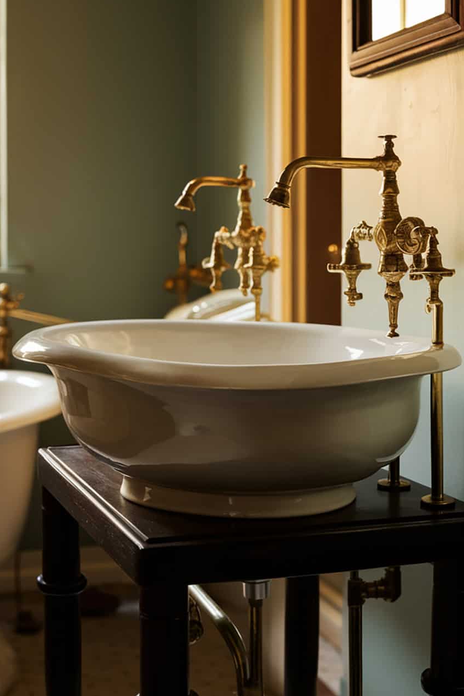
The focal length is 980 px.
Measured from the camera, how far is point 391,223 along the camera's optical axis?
121cm

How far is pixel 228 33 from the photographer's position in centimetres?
266

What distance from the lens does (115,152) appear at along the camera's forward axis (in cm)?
291

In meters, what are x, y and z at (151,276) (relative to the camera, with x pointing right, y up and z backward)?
(-0.24, 0.22, -2.97)

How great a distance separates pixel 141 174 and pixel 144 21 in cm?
45

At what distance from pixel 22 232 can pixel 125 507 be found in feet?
6.13

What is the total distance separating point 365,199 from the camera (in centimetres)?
156

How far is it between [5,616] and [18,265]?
3.23ft

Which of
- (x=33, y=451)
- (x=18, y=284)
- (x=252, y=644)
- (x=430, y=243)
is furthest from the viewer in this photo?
(x=18, y=284)

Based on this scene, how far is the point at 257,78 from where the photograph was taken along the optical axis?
95.8 inches

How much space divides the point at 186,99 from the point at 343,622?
1.80 m

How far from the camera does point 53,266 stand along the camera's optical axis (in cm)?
286

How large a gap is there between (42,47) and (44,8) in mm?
109

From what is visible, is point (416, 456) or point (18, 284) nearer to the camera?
point (416, 456)

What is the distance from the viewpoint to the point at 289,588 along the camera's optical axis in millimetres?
1510

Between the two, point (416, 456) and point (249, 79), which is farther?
point (249, 79)

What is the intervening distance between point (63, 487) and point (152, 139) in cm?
184

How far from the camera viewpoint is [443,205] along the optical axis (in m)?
1.33

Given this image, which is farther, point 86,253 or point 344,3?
point 86,253

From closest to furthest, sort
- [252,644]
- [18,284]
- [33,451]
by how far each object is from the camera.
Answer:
1. [252,644]
2. [33,451]
3. [18,284]

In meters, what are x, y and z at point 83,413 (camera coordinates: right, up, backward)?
(-0.16, -0.07, -1.08)

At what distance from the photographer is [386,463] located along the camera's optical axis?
1078mm

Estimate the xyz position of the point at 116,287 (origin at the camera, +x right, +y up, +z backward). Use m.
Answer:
(-0.35, 0.18, -2.94)
